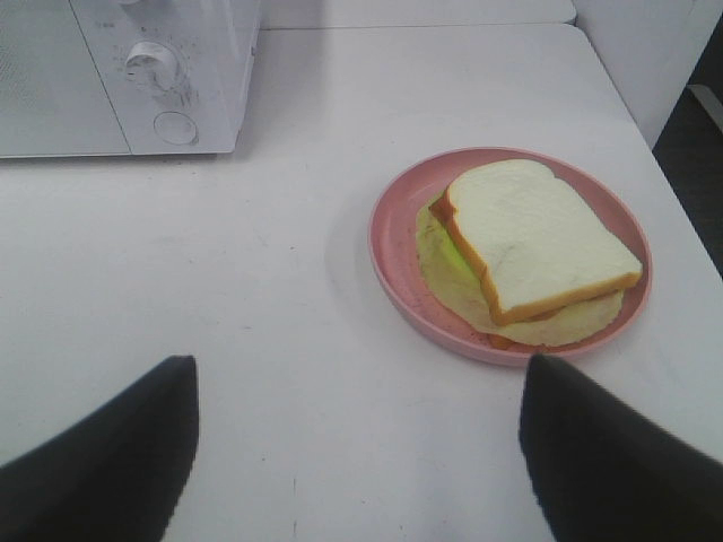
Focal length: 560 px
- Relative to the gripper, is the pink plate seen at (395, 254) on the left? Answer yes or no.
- no
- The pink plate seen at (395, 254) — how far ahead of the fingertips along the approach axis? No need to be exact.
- Approximately 32 cm.
